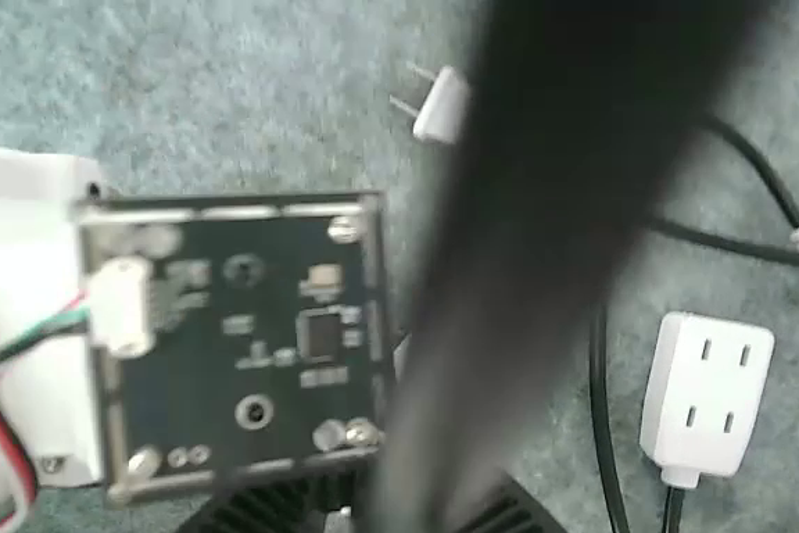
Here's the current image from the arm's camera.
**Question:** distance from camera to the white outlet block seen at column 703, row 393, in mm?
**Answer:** Around 196 mm.

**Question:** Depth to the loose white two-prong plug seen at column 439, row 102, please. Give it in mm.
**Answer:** Close to 201 mm.

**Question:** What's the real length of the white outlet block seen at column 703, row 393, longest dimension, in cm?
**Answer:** Maybe 5.6 cm.

